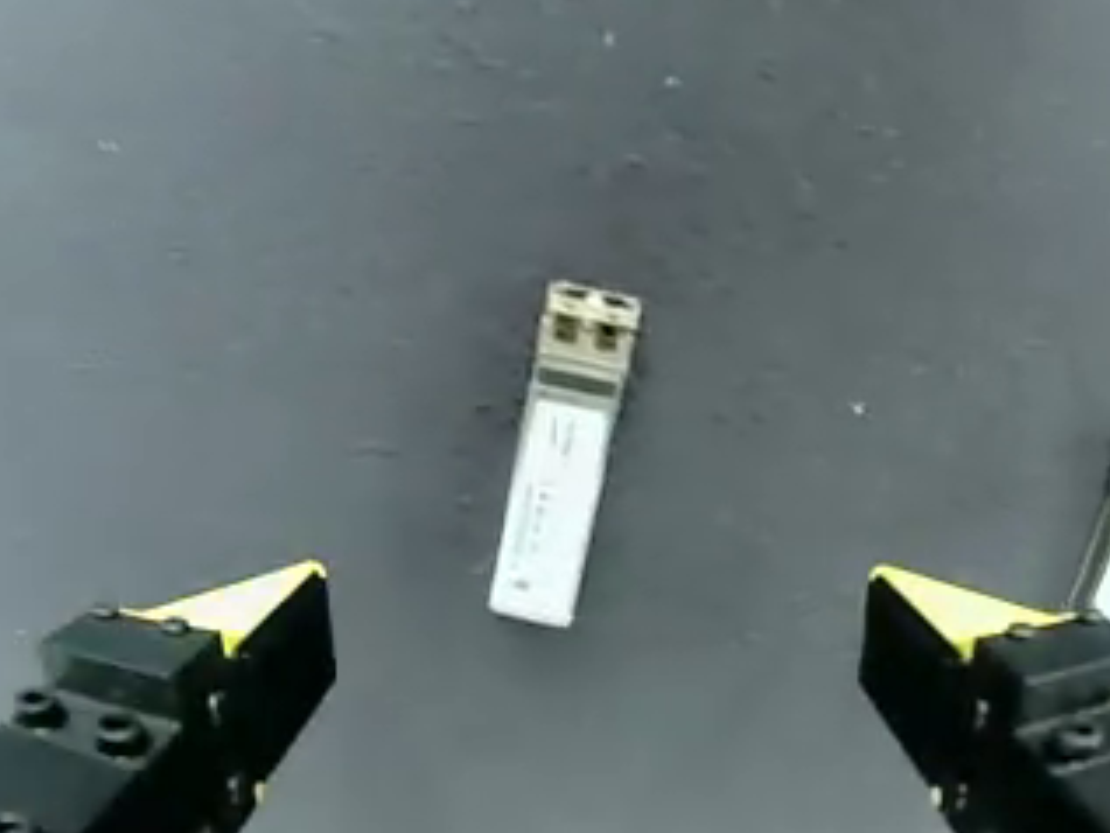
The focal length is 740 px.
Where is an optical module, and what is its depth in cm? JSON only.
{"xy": [562, 456], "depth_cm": 11.4}
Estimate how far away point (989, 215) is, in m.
0.11
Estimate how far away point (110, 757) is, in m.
0.05
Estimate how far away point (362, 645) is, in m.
0.12
